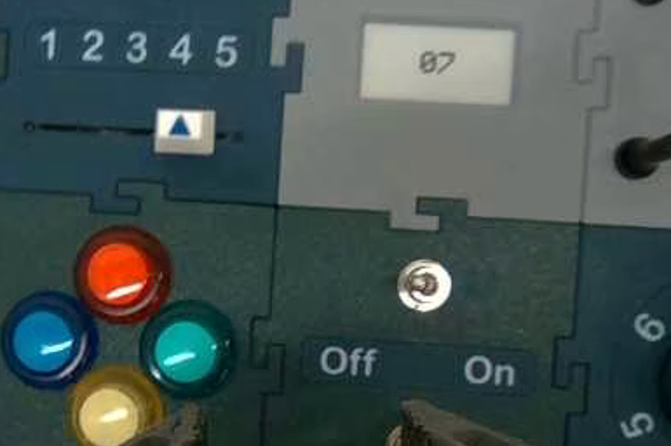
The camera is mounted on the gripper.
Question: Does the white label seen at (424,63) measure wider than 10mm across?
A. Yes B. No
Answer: A

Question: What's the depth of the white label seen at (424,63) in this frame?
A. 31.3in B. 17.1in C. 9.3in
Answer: C

